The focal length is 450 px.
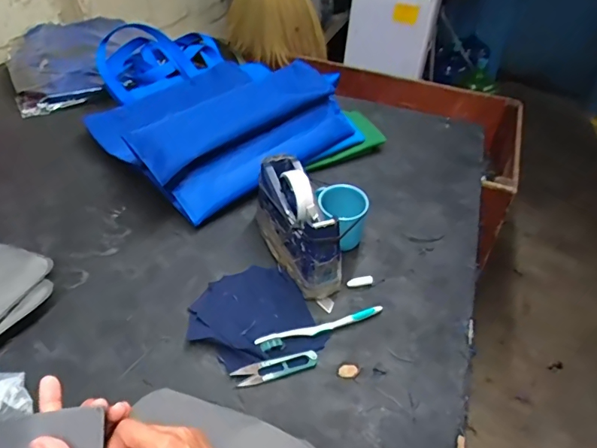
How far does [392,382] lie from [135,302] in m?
0.351

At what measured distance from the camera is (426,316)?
0.620 meters

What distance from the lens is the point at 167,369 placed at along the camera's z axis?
1.763 ft

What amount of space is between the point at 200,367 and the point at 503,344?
1317 mm

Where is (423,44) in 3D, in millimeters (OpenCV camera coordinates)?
(454, -650, 1625)

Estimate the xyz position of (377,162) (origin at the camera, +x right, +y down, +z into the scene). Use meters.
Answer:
(0.161, -0.124, 0.909)

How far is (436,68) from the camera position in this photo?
8.285 feet

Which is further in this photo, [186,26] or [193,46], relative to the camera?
[186,26]

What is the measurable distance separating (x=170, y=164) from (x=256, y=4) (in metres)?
1.233

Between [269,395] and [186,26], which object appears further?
[186,26]

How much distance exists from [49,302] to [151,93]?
54.9 cm

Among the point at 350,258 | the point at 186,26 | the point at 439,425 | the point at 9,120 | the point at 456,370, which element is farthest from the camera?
the point at 186,26

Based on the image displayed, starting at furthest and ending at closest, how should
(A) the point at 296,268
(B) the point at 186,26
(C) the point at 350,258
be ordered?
(B) the point at 186,26 → (C) the point at 350,258 → (A) the point at 296,268

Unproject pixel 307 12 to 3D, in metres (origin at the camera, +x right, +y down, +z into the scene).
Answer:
(0.034, -0.770, 1.631)

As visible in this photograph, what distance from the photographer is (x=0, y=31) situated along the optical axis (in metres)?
1.153

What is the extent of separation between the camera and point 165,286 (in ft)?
2.086

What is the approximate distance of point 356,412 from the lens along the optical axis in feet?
1.665

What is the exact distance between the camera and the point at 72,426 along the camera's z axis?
35.1 cm

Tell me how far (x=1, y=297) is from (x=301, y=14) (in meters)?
1.433

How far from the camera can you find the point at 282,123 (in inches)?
33.56

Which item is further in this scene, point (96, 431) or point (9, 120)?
point (9, 120)

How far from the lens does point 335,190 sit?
0.676 m

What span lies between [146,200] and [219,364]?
1.143 feet
